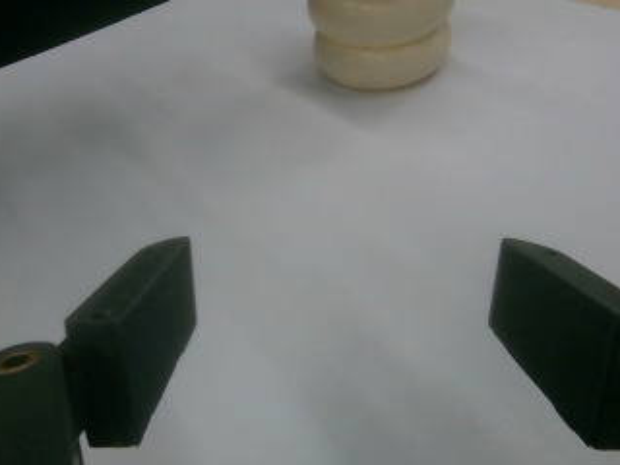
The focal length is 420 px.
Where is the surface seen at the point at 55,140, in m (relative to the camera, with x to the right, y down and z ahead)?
(-0.200, -0.072, 0.326)

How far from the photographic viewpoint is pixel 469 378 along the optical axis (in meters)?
0.166

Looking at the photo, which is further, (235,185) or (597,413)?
(235,185)

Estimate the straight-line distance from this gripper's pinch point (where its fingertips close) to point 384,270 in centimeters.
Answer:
9.8

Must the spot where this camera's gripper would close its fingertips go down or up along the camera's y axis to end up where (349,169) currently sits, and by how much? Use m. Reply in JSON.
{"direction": "up", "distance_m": 0.045}

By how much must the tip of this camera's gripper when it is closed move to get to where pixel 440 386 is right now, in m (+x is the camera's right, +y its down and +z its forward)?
(0.044, 0.054, 0.053)

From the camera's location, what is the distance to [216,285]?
213 mm

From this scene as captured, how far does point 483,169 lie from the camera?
9.53 inches

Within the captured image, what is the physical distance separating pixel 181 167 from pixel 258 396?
0.552 feet

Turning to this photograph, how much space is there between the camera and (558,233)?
0.676 feet

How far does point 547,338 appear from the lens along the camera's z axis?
0.084 meters

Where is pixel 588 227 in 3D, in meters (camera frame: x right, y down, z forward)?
(0.135, -0.002, 0.206)

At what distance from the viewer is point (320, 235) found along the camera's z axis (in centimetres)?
22.5

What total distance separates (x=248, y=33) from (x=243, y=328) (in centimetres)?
32.2

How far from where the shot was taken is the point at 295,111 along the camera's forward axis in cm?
30.9

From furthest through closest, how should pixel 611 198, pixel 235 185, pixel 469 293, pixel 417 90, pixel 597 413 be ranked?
pixel 417 90, pixel 235 185, pixel 611 198, pixel 469 293, pixel 597 413

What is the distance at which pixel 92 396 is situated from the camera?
67 millimetres

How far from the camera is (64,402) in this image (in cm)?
5.5

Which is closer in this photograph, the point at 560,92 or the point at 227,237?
the point at 227,237

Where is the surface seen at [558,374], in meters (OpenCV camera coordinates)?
(0.048, 0.027, 0.081)

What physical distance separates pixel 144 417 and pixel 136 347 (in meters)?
0.013

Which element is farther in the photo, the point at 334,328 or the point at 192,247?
the point at 192,247

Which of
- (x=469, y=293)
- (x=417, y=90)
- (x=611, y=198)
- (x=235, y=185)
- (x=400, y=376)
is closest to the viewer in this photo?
(x=400, y=376)

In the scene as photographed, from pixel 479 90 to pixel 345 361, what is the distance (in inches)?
8.63

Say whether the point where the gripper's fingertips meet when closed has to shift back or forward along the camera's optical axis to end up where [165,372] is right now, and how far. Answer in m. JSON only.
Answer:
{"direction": "back", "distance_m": 0.030}

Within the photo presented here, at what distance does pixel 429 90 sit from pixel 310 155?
0.105 m
